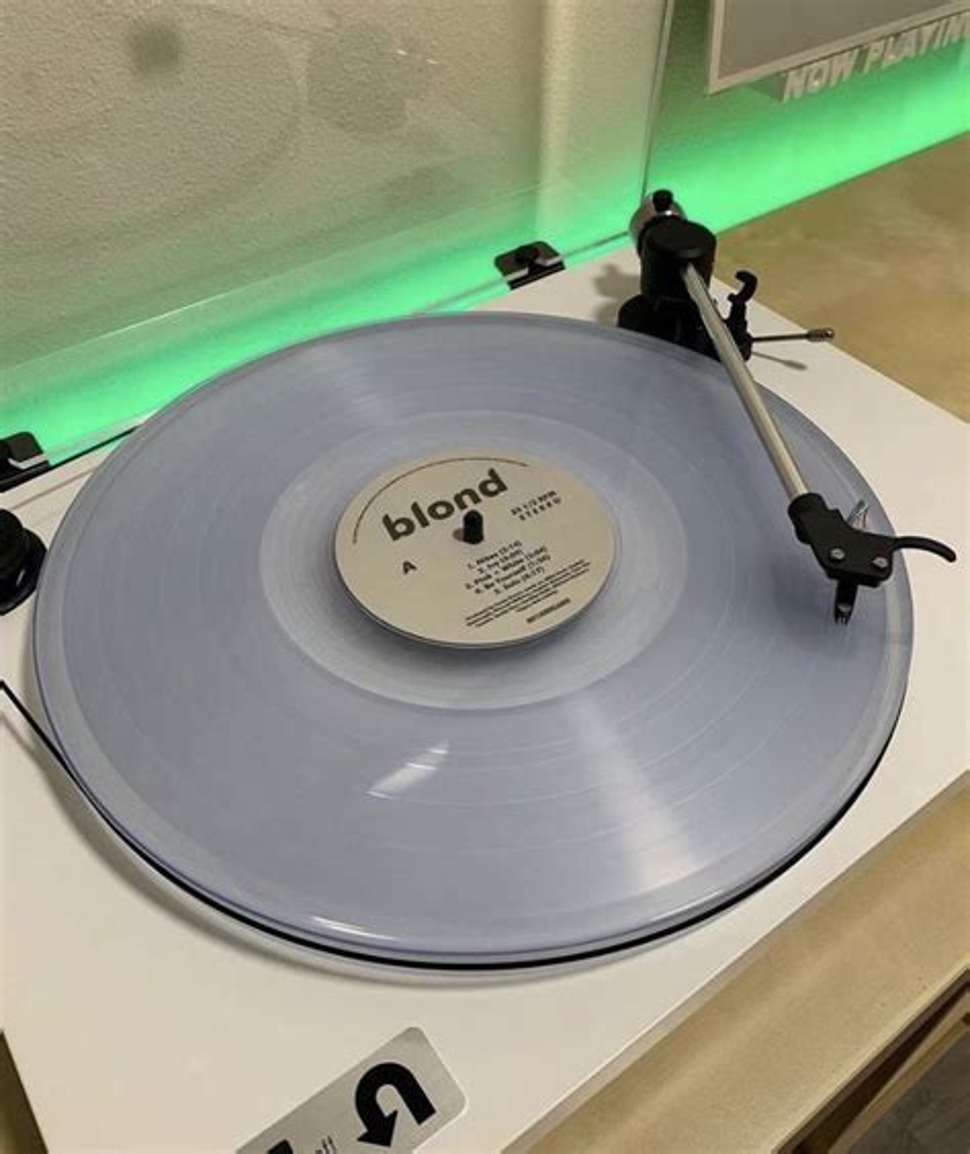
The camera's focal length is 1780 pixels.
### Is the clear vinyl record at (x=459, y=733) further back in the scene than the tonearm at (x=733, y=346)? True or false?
False.

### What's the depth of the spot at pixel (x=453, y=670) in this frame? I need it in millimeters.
~611 millimeters.

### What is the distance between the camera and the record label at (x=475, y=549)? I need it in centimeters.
~65.2 centimeters.

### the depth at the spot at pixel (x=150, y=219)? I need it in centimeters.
~73.8 centimeters.

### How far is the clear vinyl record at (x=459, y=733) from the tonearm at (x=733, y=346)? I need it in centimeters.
~21.1 centimeters.

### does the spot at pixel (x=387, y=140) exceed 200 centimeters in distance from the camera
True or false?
False.

